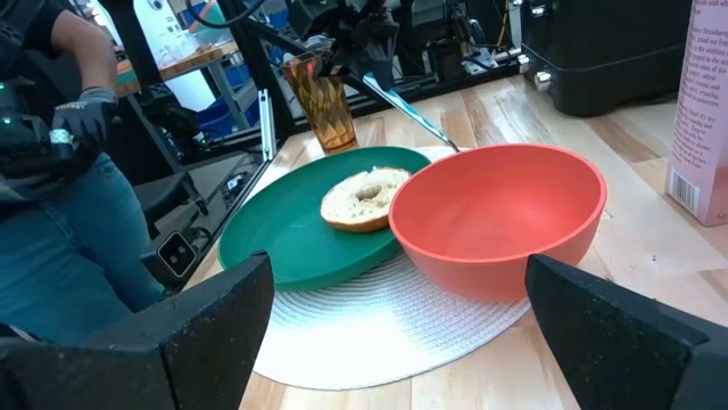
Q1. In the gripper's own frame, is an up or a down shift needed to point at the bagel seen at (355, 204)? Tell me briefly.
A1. Move the gripper down.

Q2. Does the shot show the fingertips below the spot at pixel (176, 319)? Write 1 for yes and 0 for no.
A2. 0.

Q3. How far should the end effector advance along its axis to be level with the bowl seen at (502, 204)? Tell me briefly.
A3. That'd be 216mm.

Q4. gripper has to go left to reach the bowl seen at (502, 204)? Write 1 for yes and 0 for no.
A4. 0

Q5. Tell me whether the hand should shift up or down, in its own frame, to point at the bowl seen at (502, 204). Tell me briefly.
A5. Move the gripper down.

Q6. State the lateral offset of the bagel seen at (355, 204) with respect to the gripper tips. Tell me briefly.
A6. For the bagel seen at (355, 204): 24mm to the left.

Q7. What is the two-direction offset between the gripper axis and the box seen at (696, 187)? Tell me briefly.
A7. It's 235mm to the right and 25mm down.

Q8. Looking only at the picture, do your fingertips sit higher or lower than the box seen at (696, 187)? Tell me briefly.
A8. In the picture, the fingertips appear lower than the box seen at (696, 187).

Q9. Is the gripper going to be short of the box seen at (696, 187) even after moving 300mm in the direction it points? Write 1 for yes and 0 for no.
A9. 0

